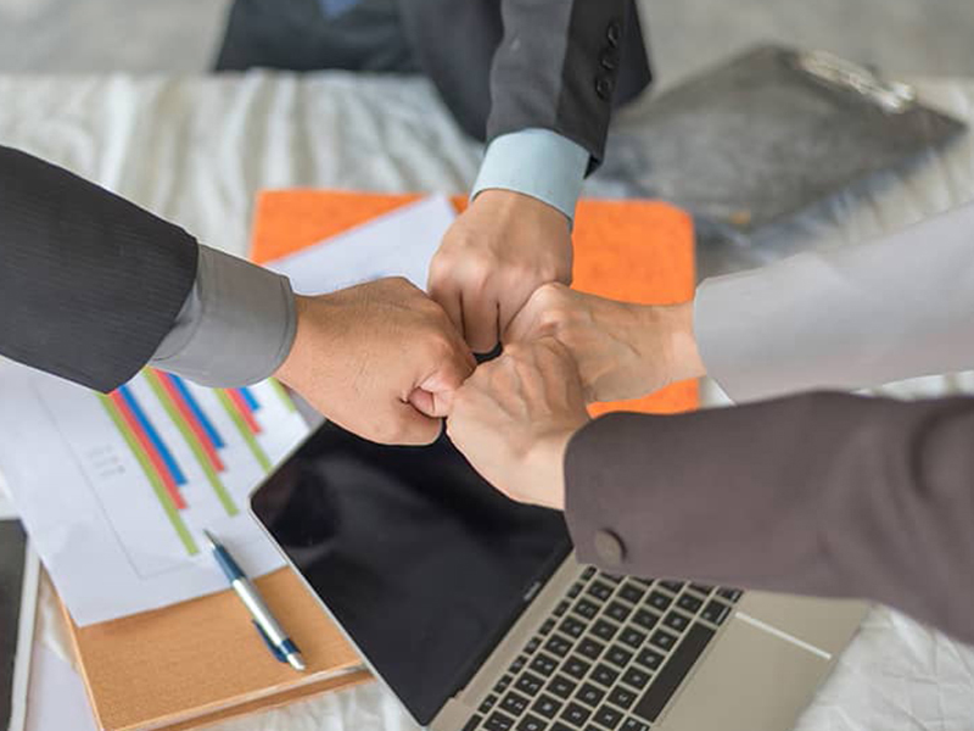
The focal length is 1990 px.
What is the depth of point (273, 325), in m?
1.36
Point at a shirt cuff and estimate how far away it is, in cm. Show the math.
Location: (230, 324)
Edges: (184, 375), (275, 274)
Apparent size = √((275 − 184)² + (375 − 274)²) = 136 px
True size ≈ 9.3 cm
Depth = focal length × true size ÷ apparent size = 1990 × 9.3 ÷ 136 = 136.1 cm
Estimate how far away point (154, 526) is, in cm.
142.6
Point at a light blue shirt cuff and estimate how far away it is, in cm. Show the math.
Location: (535, 167)
Edges: (483, 160), (585, 174)
Apparent size = √((585 − 483)² + (174 − 160)²) = 103 px
True size ≈ 7.8 cm
Depth = focal length × true size ÷ apparent size = 1990 × 7.8 ÷ 103 = 150.7 cm
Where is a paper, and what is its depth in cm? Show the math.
Location: (374, 249)
Edges: (274, 271), (454, 217)
Apparent size = √((454 − 274)² + (271 − 217)²) = 188 px
True size ≈ 15.4 cm
Depth = focal length × true size ÷ apparent size = 1990 × 15.4 ÷ 188 = 163.0 cm
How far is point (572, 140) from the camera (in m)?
1.53
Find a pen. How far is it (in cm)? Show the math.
Location: (256, 607)
Edges: (205, 530), (300, 671)
Apparent size = √((300 − 205)² + (671 − 530)²) = 170 px
True size ≈ 11.7 cm
Depth = focal length × true size ÷ apparent size = 1990 × 11.7 ÷ 170 = 137.0 cm
